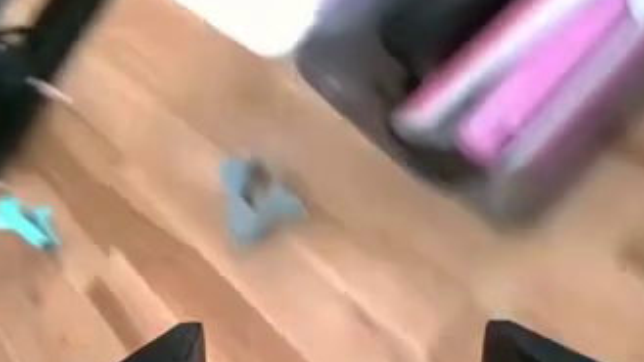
Input: Of the spot at <531, 304> and the spot at <355, 233>, which one is farther from the camera?
Output: the spot at <355, 233>
Input: Of the spot at <233, 202> and the spot at <355, 359>, which one is farther from the camera?
Output: the spot at <233, 202>
Input: Tell me the distance between the camera and the spot at <398, 226>.
Output: about 36.2 centimetres
Input: Distance from the spot at <233, 202> to the spot at <531, 304>?
Output: about 19.3 centimetres
Input: Tell me the distance from the viewpoint to the spot at <359, 161>.
Output: about 39.4 centimetres
Input: Please report the distance between the lens and the spot at <339, 351>.
Output: about 35.0 centimetres
